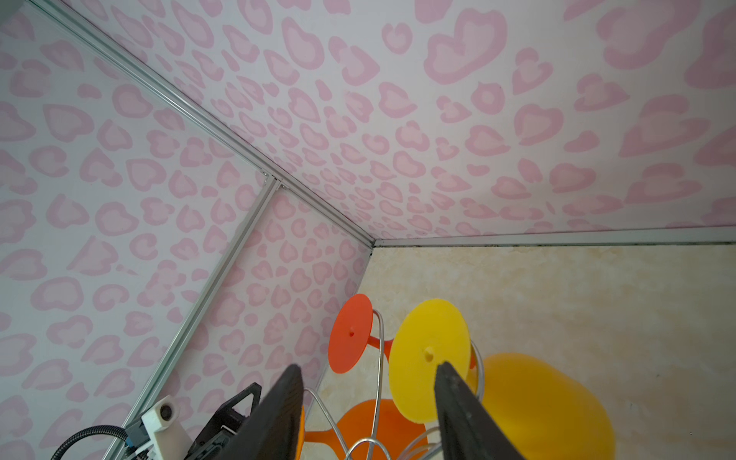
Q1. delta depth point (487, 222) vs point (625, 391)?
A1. 0.245 meters

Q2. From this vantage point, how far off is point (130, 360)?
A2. 0.585 meters

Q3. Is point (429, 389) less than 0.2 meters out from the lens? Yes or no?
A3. yes

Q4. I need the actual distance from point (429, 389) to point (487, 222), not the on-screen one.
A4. 0.485 meters

